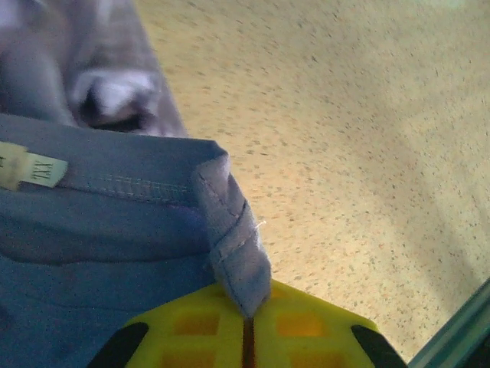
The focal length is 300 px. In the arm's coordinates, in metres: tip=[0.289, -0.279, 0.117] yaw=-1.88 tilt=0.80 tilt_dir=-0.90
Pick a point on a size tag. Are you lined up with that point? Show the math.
Size tag: pixel (32, 170)
Going straight down, the gripper lands at: (215, 281)
Gap right in the picture ≈ -0.067 m
Gap up in the picture ≈ 0.042 m
Picture right, in the arm's axes = (cos(yaw), sin(yaw)) = (cos(-1.88), sin(-1.88)) = (-0.304, -0.953)
Picture up, in the arm's axes = (-sin(yaw), cos(yaw)) = (0.953, -0.304)
Move = gap right * picture right + gap up * picture up = -0.067 * (-0.304, -0.953) + 0.042 * (0.953, -0.304) = (0.060, 0.051) m
New position = tip + move = (0.289, -0.279) + (0.060, 0.051) = (0.349, -0.228) m
Length of the move = sqrt(0.060^2 + 0.051^2) = 0.079 m
Lined up (within 0.02 m)? 0.079 >= 0.02, so no
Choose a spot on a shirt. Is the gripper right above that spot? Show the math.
Shirt: pixel (233, 245)
Going straight down, the gripper lands at: (215, 281)
Gap right in the picture ≈ -0.014 m, ignoring height (the point only appears right of the landing spot because of the viewpoint)
Gap up in the picture ≈ 0.015 m
Picture right, in the arm's axes = (cos(yaw), sin(yaw)) = (cos(-1.88), sin(-1.88)) = (-0.304, -0.953)
Picture up, in the arm's axes = (-sin(yaw), cos(yaw)) = (0.953, -0.304)
Move = gap right * picture right + gap up * picture up = -0.014 * (-0.304, -0.953) + 0.015 * (0.953, -0.304) = (0.019, 0.009) m
New position = tip + move = (0.289, -0.279) + (0.019, 0.009) = (0.308, -0.270) m
Length of the move = sqrt(0.019^2 + 0.009^2) = 0.021 m
Lined up (within 0.02 m)? 0.021 >= 0.02, so no
